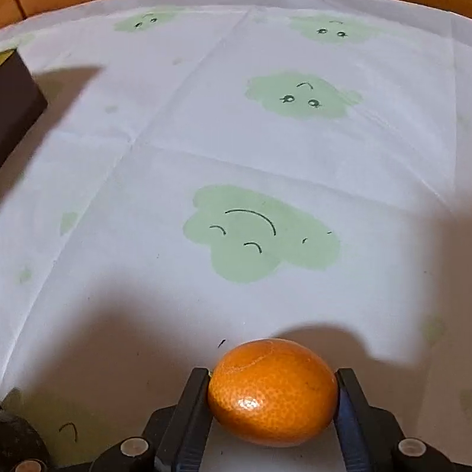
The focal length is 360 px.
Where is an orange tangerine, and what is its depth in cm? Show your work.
Pixel: (271, 392)
Edges: (211, 378), (336, 406)
Apparent size = √((336 - 211)² + (406 - 378)²) = 128 px
Real size ≈ 3.7 cm
Depth = focal length × real size / apparent size = 360 × 3.7 / 128 = 10.4 cm
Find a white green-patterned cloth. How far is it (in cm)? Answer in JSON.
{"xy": [409, 192], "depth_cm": 16.2}
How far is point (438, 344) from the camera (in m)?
0.131
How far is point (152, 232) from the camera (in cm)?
15.8
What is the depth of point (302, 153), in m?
0.173
